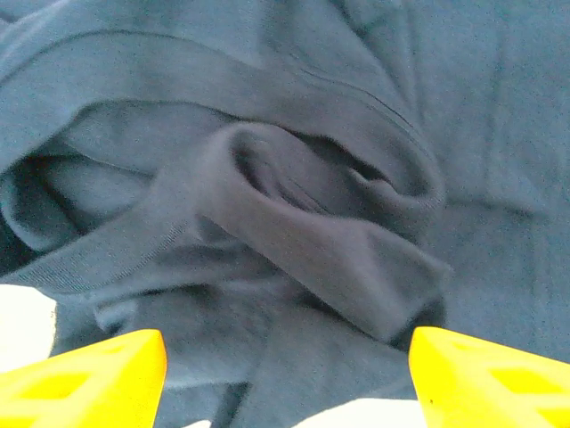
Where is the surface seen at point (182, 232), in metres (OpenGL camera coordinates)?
(-0.040, -0.007, -0.141)

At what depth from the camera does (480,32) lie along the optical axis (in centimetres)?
14.8

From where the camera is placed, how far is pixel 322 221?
11.3 cm

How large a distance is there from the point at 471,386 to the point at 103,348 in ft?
0.256

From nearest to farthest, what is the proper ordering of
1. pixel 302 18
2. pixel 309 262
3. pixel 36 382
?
pixel 36 382 → pixel 309 262 → pixel 302 18

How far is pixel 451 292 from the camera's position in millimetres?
154

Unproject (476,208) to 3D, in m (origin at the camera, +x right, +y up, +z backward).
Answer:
(0.085, 0.003, -0.151)

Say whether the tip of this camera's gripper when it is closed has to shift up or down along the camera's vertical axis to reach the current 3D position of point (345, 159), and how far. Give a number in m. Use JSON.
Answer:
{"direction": "up", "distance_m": 0.058}

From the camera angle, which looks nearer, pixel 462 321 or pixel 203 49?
pixel 203 49

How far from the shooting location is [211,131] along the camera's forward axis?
138 millimetres

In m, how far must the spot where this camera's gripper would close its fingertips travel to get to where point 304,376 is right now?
0.039

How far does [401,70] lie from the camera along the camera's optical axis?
0.153m

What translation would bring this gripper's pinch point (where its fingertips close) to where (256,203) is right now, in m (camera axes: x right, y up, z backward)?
(-0.009, 0.039, -0.018)

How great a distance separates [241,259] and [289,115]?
6.0 centimetres

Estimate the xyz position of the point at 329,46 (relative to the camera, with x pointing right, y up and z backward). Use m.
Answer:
(0.019, 0.067, -0.139)

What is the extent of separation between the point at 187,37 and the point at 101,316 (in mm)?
119

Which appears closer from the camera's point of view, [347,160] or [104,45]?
[104,45]

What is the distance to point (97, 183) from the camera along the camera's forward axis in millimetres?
148

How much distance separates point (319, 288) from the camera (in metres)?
0.116

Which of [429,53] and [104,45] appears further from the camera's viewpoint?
[429,53]

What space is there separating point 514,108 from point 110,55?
161 mm

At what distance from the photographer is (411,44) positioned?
15.2 centimetres

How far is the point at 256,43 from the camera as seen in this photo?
0.432 feet

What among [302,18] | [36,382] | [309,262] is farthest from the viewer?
[302,18]

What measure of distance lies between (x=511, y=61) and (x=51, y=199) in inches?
8.06

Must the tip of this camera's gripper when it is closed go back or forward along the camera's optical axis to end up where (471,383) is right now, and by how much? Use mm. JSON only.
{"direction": "back", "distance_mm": 28}

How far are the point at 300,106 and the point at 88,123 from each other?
80mm
